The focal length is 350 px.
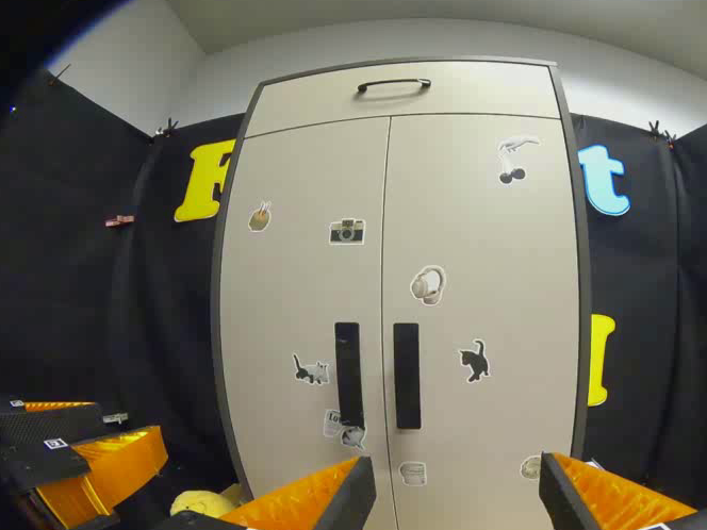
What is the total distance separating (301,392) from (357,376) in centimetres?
10.4

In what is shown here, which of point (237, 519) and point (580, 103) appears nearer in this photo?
point (237, 519)

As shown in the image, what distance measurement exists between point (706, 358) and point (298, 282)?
1100mm

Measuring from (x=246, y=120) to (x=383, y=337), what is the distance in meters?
0.502

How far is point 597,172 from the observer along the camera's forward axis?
0.798m

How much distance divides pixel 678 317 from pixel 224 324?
3.959ft

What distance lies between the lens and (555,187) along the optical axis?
39.2 cm

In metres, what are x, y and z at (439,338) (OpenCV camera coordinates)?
(0.105, 0.105, 0.406)

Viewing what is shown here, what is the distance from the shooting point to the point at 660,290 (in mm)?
698

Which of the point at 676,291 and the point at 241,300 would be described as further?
the point at 676,291

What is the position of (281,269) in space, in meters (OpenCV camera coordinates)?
(-0.104, 0.006, 0.484)

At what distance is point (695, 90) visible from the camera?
804 millimetres

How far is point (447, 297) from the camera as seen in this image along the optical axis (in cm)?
41.1

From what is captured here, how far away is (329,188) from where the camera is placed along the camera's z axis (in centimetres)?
48.5

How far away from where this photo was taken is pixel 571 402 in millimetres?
337

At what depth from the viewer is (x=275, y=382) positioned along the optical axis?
46.3cm

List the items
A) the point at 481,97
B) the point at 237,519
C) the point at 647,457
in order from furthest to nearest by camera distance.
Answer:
the point at 647,457
the point at 481,97
the point at 237,519

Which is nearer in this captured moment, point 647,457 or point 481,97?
point 481,97

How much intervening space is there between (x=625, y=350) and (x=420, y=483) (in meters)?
0.742

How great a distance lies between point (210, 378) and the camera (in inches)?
35.80

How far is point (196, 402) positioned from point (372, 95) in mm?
992

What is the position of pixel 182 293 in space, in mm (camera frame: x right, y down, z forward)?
(-530, 75, 947)

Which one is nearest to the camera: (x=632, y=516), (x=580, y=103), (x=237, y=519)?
(x=632, y=516)
